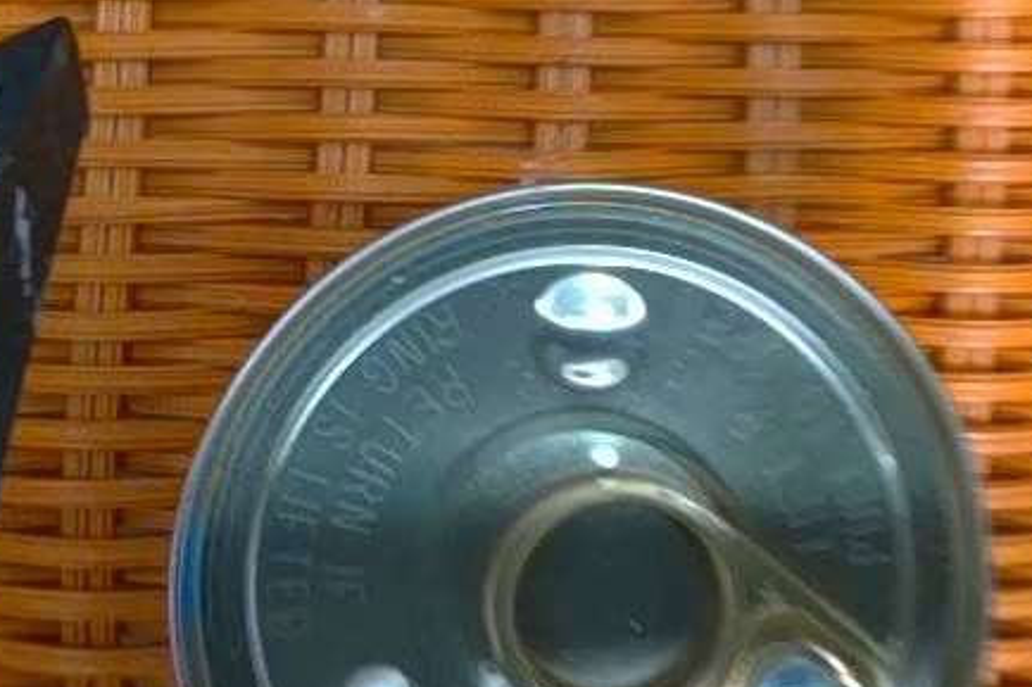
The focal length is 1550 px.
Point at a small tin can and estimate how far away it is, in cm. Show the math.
Pixel: (581, 536)
Edge pixels: (174, 571), (985, 571)
Apparent span = 985 − 174 = 811 px
Actual span ≈ 7.1 cm
Depth = focal length × actual span / apparent span = 1550 × 7.1 / 811 = 13.6 cm
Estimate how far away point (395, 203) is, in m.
0.170
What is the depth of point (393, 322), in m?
0.135
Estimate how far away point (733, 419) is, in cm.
13.4
